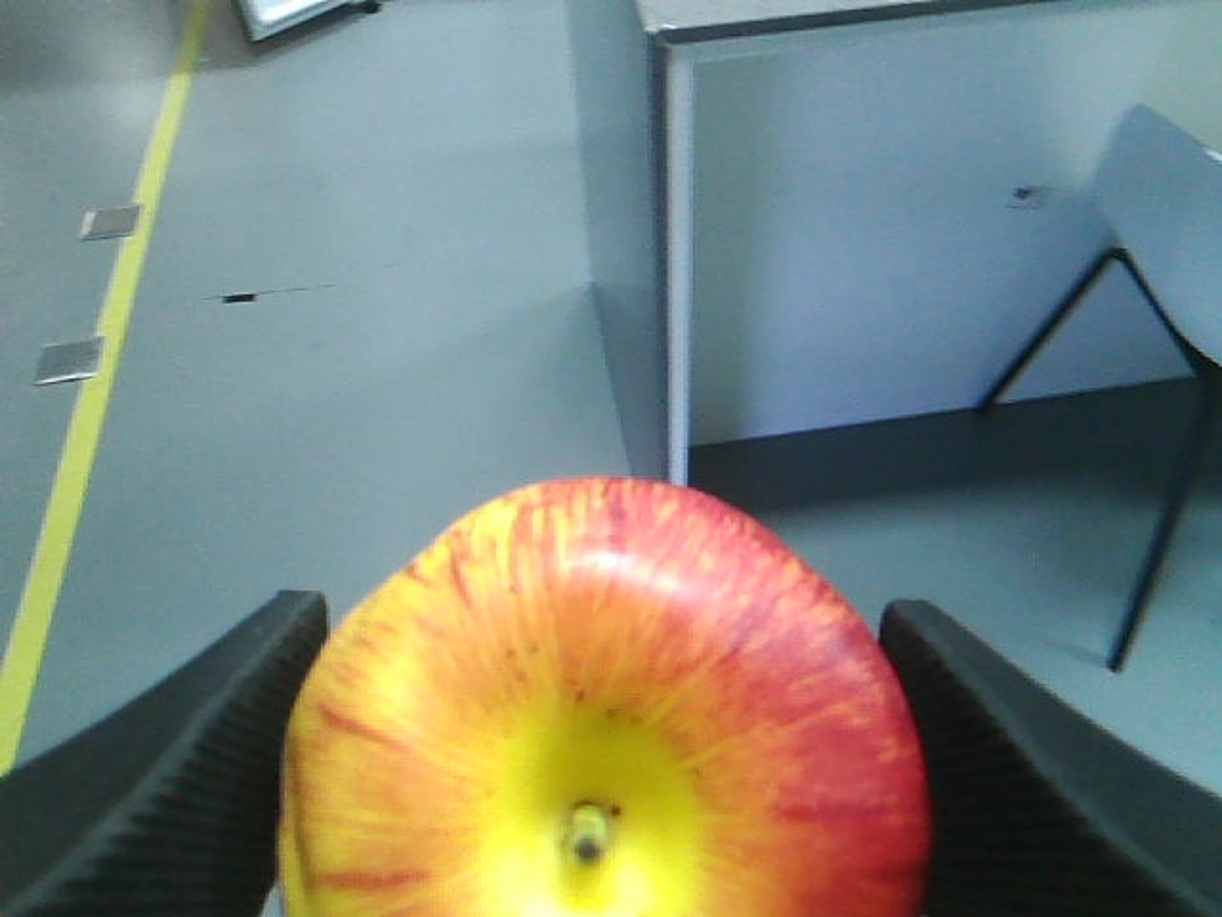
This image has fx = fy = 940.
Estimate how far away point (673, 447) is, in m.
1.146
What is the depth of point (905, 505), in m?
1.574
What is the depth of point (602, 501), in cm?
10.9
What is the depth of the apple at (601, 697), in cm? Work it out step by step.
Actual size: about 6.5 cm
Endpoints: (298, 697), (904, 697)
Size in the image = 904 - 298 = 606 px
Depth = focal length * actual size / size in the image = 940 * 6.5 / 606 = 10.1 cm
